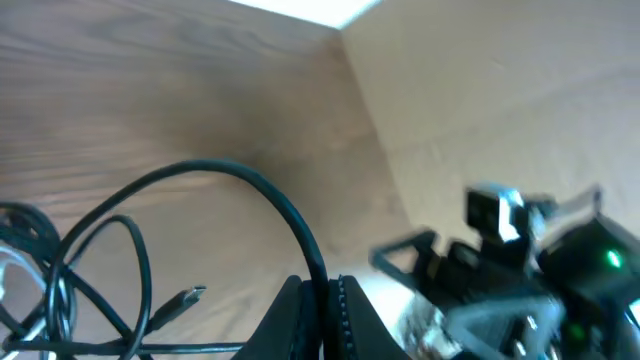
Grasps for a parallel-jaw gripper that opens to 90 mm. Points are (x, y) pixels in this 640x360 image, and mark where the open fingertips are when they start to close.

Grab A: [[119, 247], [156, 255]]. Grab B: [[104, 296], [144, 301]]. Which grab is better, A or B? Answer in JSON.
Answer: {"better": "A", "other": "misses"}

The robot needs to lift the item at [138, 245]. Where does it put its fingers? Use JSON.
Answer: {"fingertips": [[121, 251], [150, 237]]}

